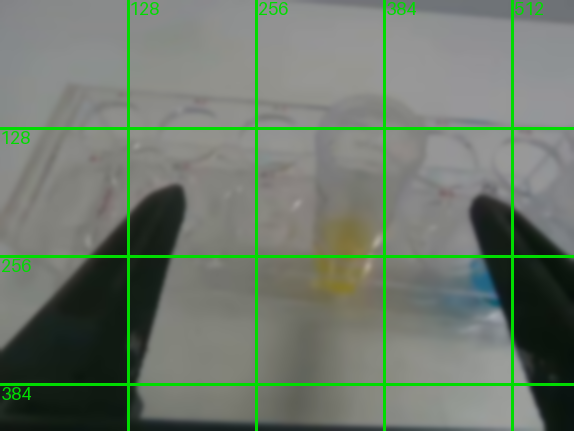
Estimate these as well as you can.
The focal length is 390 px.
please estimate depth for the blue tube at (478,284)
~18.0cm
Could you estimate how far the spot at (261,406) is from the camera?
~18.2cm
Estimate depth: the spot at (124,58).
~29.4cm
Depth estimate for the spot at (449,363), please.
~19.0cm
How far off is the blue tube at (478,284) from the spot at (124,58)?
~28.4cm
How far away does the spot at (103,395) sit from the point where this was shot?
~7.1cm
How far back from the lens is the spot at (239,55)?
~29.4cm
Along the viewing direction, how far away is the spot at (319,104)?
~27.1cm
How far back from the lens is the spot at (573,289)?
~7.9cm
